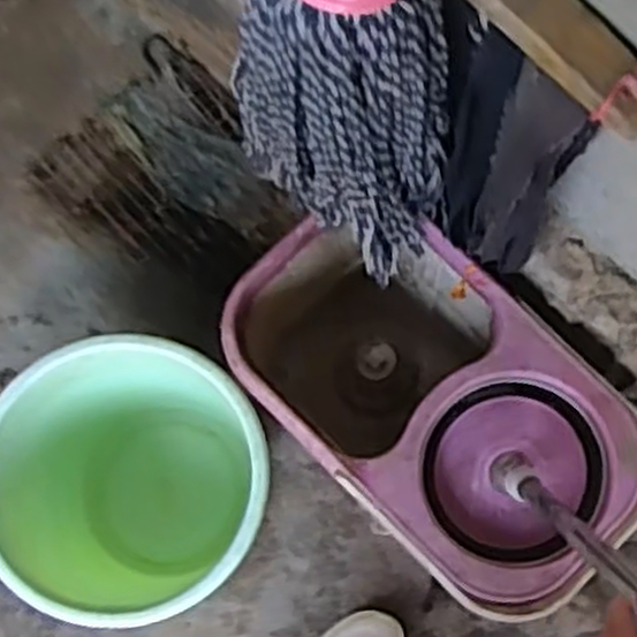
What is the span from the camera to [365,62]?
607 millimetres

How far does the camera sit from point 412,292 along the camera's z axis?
3.736ft

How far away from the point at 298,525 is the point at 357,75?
0.678m

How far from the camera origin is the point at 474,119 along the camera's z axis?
714mm

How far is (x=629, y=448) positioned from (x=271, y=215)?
590 millimetres

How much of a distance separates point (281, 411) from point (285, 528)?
0.262m

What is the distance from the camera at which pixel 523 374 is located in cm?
91.4

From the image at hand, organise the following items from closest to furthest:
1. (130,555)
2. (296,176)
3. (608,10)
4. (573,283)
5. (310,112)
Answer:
(608,10) < (310,112) < (296,176) < (573,283) < (130,555)

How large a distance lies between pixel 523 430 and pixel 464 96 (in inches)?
15.02

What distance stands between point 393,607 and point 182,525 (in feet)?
0.926

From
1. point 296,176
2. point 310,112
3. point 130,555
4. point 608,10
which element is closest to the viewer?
point 608,10

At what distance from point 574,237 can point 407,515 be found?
12.49 inches

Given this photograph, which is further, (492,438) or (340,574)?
(340,574)

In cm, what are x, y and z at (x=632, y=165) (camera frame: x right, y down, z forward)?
(24.8, -12.0, 71.9)

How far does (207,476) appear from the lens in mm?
1165

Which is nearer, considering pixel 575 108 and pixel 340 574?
pixel 575 108

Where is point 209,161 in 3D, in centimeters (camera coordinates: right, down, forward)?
(-14.1, -20.3, 127.0)

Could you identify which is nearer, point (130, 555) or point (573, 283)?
point (573, 283)

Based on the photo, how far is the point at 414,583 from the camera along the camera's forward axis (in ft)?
3.684

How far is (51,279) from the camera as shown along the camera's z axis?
49.12 inches

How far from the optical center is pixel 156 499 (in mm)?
1128

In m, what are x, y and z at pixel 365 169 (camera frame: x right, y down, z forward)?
(0.038, -0.112, 0.721)

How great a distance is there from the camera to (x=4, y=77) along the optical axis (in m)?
1.297
